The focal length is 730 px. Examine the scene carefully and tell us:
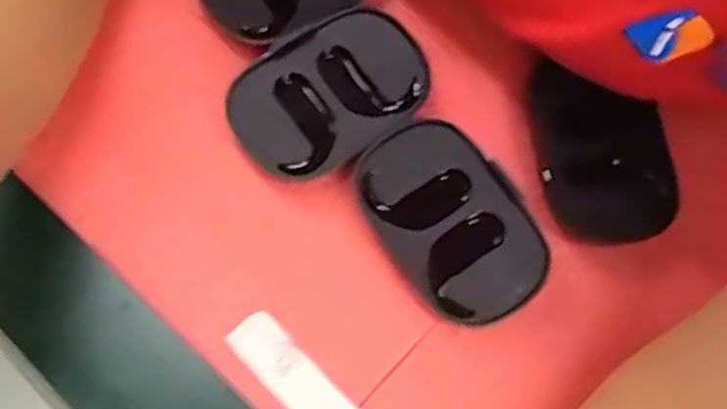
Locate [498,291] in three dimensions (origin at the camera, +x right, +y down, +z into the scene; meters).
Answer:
(0.055, 0.035, 0.299)

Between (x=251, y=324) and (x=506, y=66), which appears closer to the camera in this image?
(x=251, y=324)

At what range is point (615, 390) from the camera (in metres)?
0.262

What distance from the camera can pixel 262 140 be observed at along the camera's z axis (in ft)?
1.014

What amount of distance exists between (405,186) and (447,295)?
0.049 m

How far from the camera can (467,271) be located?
0.303 m

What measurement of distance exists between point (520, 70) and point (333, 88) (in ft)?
0.282

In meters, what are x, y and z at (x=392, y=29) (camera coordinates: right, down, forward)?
(0.013, -0.078, 0.326)

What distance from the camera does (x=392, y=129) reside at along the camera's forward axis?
0.315 metres

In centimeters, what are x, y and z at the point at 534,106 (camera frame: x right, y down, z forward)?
(7.7, -4.4, 33.2)

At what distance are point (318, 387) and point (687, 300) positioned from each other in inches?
6.33

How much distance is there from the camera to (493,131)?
0.335m

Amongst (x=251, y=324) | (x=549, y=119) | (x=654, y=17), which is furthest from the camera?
(x=549, y=119)

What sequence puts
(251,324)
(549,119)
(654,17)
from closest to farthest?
(654,17) < (251,324) < (549,119)

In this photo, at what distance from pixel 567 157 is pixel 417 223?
0.075 meters

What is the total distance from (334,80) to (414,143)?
4.5 centimetres

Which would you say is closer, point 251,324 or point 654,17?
point 654,17

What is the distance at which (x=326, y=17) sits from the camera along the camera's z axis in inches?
12.78

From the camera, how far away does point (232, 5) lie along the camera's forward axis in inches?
12.77

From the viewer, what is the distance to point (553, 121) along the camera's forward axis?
0.330 m

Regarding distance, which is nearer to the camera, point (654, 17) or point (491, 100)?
point (654, 17)

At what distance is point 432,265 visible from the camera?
30.5 centimetres

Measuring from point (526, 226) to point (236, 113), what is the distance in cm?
13.2
